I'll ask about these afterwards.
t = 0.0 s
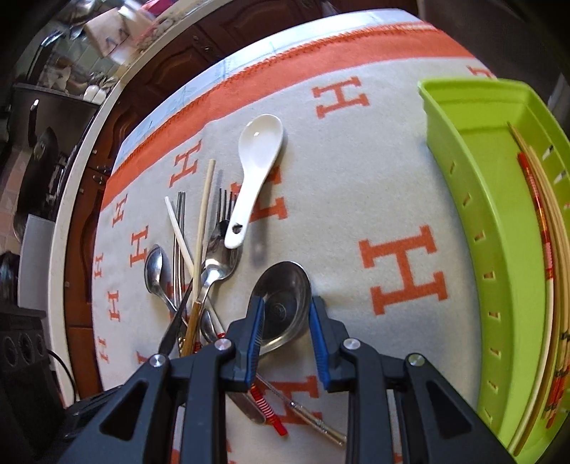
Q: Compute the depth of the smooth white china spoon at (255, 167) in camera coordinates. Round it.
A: Around 16cm.
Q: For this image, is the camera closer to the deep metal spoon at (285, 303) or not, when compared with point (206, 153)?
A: Yes
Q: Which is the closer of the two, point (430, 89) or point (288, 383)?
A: Point (430, 89), it seems.
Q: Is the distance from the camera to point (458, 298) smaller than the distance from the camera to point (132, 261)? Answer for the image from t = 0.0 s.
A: Yes
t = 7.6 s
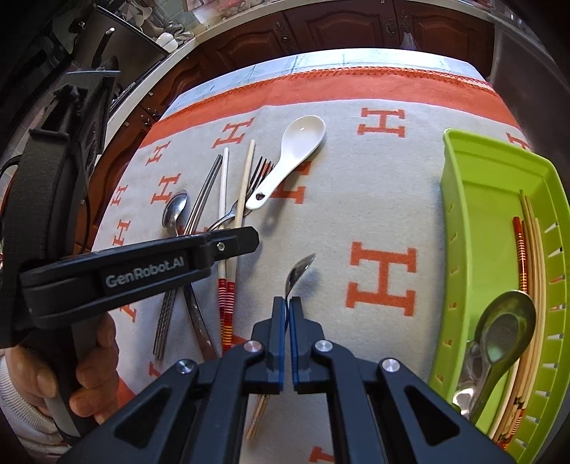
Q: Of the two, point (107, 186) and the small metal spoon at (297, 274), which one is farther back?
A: Point (107, 186) is farther.
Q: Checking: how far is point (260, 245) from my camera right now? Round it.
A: Estimated at 17cm.
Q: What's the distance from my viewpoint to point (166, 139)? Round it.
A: Somewhere near 32cm.
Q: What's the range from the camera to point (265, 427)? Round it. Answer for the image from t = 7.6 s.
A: 12cm, roughly.
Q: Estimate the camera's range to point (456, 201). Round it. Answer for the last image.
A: Approximately 9cm.
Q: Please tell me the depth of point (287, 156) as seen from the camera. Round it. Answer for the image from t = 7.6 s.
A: About 18cm from the camera.
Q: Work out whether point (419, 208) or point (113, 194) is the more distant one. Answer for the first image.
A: It's point (113, 194).
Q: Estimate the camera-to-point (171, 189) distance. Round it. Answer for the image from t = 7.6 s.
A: That's 25cm.
